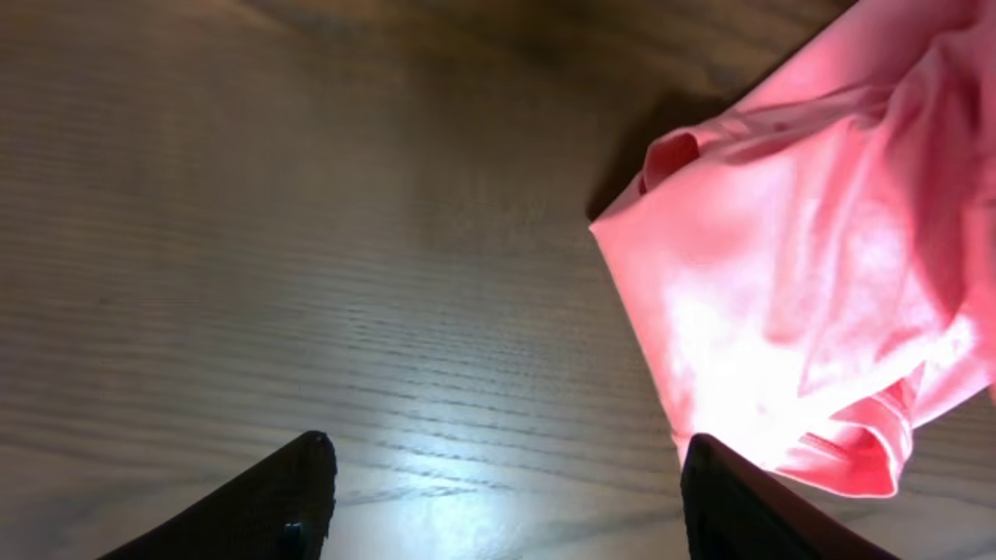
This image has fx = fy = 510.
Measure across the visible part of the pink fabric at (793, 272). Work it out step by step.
True size ~ 18.2 cm
Edge pixels: (793, 58), (793, 478)
Size in the image = 478 - 58 = 420 px
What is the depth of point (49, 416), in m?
0.200
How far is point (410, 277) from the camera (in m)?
0.205
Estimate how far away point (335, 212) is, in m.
0.198
